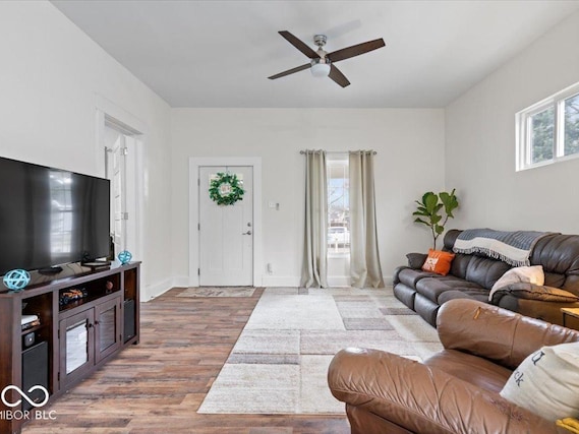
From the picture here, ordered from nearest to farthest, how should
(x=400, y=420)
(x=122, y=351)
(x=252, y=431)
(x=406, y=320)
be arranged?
(x=400, y=420) < (x=252, y=431) < (x=122, y=351) < (x=406, y=320)

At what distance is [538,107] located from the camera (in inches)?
131

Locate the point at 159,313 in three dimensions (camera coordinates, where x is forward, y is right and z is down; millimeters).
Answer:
(3900, -1512, 1128)

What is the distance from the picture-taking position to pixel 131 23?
10.1 feet

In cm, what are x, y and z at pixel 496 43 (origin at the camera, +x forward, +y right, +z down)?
(330, 213, -179)

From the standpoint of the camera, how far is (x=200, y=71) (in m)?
4.07

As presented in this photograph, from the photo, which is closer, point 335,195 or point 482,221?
point 482,221

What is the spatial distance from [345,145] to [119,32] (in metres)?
3.39

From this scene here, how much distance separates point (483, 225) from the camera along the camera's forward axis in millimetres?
4286

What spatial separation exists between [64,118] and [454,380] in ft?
11.2

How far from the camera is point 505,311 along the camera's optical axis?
1.60 m

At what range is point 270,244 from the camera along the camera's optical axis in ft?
17.7

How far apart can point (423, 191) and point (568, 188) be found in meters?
2.49

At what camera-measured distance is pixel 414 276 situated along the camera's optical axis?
3.85 metres

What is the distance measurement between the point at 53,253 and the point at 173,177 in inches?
130

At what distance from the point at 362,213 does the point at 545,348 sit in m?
4.38

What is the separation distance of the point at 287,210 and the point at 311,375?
130 inches

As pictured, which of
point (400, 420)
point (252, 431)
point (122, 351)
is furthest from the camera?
point (122, 351)

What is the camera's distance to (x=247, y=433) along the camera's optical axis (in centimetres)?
172

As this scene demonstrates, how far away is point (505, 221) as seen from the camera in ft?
12.6

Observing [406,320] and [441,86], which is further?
[441,86]

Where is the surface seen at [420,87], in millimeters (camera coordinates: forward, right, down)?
(4512, 1834, -1800)

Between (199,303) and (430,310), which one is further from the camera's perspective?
(199,303)
